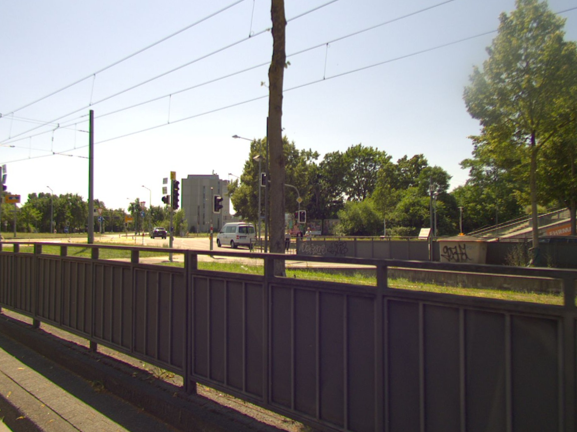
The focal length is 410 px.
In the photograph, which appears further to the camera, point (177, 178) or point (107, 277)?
point (177, 178)

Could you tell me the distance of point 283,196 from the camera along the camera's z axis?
3978cm

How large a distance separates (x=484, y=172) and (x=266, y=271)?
61422 mm

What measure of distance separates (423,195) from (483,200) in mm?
8675

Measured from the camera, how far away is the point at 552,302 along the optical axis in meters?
8.29

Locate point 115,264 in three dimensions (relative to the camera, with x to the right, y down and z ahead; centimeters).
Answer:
(-704, 192, 1630)

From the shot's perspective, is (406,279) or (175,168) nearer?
(406,279)

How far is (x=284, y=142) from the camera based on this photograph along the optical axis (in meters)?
42.8

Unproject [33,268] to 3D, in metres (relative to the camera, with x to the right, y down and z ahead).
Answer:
(-9.15, 1.82, 14.19)

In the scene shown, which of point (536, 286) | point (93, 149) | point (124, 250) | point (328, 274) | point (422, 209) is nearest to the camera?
point (536, 286)

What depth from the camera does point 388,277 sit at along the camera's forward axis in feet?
39.1

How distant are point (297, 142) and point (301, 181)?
173 inches

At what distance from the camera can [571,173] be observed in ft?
72.0

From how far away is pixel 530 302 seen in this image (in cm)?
818

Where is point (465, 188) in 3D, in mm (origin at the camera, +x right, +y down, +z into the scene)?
(27525, -4091, 65998)

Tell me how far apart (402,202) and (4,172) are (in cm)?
2174

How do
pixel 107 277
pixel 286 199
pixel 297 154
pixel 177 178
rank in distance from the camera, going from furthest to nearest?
pixel 297 154
pixel 286 199
pixel 177 178
pixel 107 277

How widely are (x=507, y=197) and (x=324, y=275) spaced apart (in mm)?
55802

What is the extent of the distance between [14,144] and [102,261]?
9617 millimetres

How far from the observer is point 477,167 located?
6466cm

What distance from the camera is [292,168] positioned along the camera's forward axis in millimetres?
44484

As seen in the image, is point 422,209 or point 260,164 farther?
point 422,209

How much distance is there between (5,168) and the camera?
1347 centimetres
